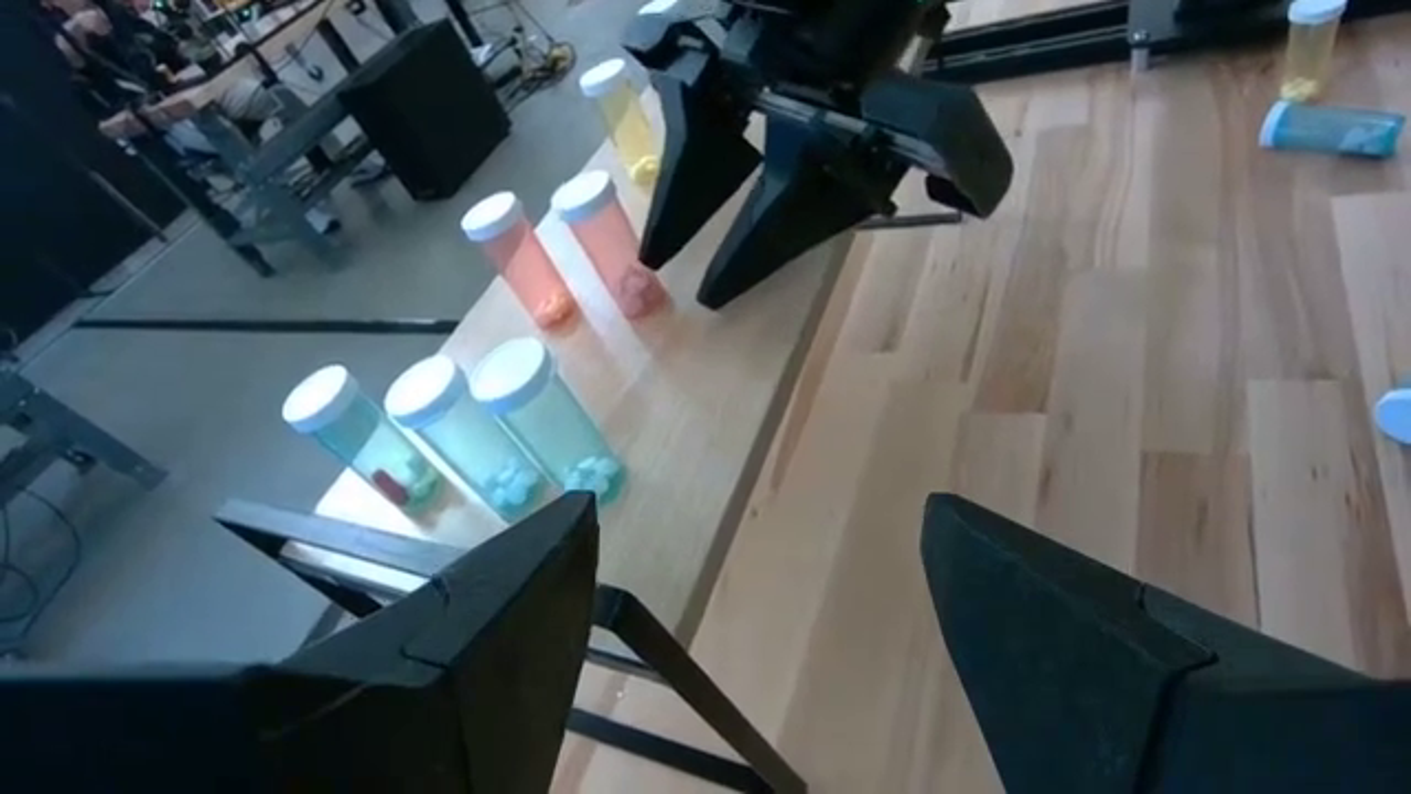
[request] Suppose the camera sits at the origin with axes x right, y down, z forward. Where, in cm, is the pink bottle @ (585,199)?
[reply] (-4.8, -7.9, 27.7)
